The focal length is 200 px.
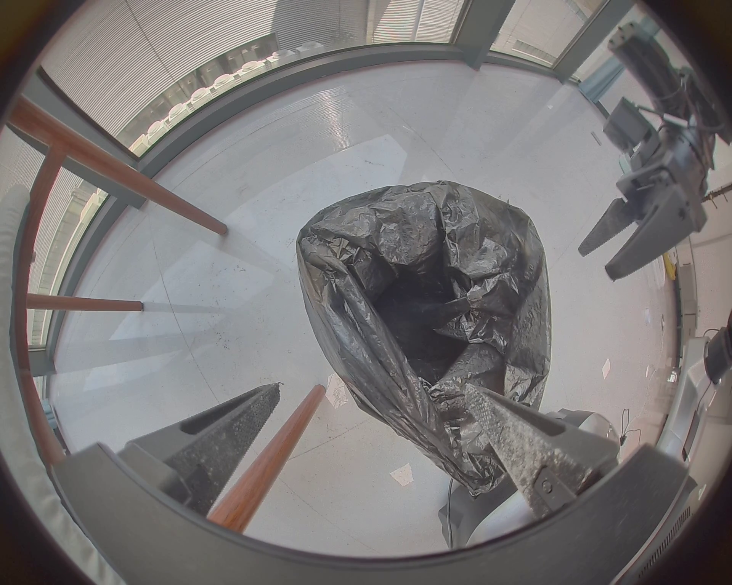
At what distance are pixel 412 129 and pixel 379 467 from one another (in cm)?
81.3

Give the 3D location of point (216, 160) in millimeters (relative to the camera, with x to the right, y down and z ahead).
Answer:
(-370, -330, 358)

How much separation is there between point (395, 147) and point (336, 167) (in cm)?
15.4

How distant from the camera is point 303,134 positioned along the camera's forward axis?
383mm

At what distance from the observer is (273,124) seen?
0.377m

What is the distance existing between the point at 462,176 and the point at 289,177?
407 millimetres

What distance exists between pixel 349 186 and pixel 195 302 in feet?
1.348

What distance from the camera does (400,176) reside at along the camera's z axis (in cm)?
40.1

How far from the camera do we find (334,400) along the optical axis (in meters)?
0.351

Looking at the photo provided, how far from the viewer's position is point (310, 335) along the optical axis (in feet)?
1.172

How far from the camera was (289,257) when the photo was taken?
36.5 centimetres

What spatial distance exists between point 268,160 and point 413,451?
2.400 ft

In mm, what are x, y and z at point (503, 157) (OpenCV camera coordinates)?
(406, -400, 436)

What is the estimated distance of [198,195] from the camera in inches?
13.78

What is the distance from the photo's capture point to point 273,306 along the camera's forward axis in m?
0.355

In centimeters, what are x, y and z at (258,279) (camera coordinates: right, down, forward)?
(-20.9, -2.5, 35.5)

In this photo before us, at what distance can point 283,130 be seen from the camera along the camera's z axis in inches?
14.92

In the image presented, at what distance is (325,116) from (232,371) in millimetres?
633
